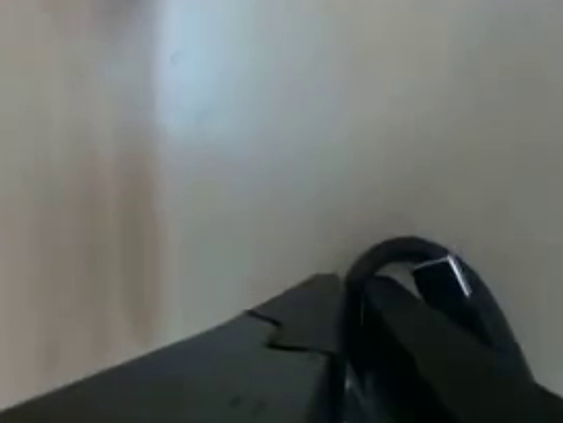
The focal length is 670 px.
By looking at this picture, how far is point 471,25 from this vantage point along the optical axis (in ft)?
0.350

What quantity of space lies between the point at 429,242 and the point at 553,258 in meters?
0.021

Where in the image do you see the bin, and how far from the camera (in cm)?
(349, 310), 9.3 cm

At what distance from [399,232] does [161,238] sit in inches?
1.67

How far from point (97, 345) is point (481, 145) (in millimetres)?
79

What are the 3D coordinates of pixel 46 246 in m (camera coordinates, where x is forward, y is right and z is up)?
(0.125, -0.044, -0.006)

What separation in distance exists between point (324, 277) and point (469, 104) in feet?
0.122

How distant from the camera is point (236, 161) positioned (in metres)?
0.117

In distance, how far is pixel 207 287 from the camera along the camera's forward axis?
0.402 feet

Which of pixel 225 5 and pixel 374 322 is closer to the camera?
pixel 374 322

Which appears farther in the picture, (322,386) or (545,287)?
(545,287)

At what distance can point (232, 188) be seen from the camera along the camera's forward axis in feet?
0.387

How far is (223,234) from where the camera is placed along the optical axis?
0.120 m

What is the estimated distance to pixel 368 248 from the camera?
117mm

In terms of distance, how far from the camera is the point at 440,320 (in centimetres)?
8.6

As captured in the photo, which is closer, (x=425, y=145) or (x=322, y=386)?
(x=322, y=386)

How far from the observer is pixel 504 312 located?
117 millimetres

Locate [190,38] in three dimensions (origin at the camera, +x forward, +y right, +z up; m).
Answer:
(0.113, -0.015, 0.029)
